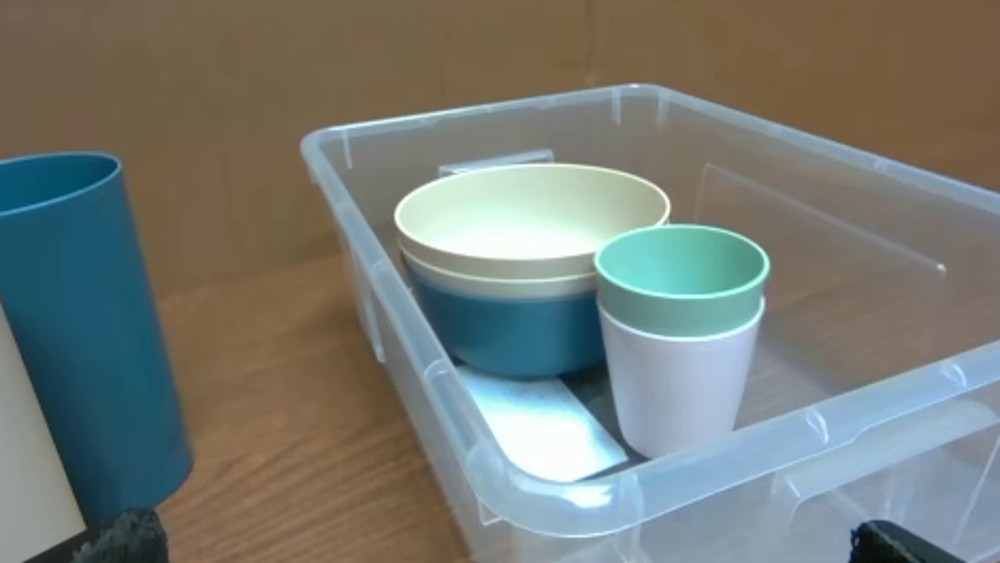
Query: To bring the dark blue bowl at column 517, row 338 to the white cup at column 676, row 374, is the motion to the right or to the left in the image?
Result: Right
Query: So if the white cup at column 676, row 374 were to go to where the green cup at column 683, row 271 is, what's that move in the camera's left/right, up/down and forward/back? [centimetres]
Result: 1.2 centimeters to the right, then 4.6 centimeters up, then 3.8 centimeters forward
